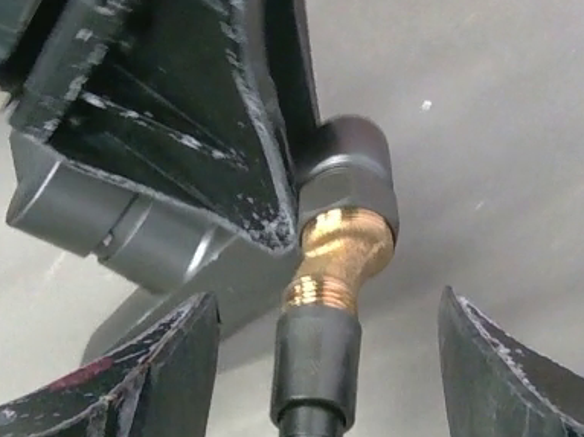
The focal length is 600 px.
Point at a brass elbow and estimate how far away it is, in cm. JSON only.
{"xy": [348, 244], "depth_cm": 16.5}
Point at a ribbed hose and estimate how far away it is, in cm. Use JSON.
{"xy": [310, 428], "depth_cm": 13.2}
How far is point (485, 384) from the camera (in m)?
0.10
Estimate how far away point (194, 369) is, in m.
0.12
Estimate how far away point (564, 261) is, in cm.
26.5
